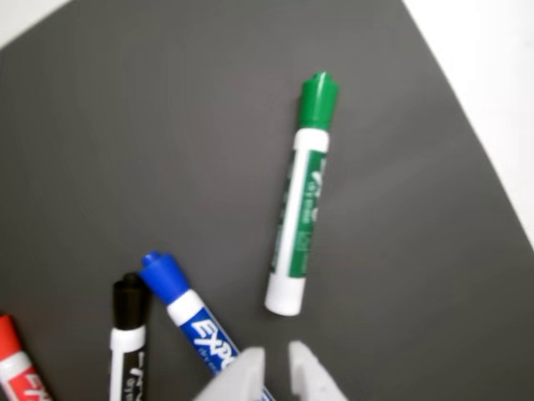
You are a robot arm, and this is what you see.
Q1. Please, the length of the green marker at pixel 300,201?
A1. about 13.2 centimetres

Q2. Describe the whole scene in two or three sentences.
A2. Four dry-erase markers, in green, blue, black and red, lie on a dark grey surface with white areas visible at the upper corners. The green marker lies apart from the others, which are grouped toward the lower left and partly cut off by the frame or hidden. The pale tips of a gripper show at the bottom edge.

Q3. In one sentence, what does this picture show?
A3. It shows several coloured markers on a dark surface, seen from above a gripper whose tips are at the bottom of the view.

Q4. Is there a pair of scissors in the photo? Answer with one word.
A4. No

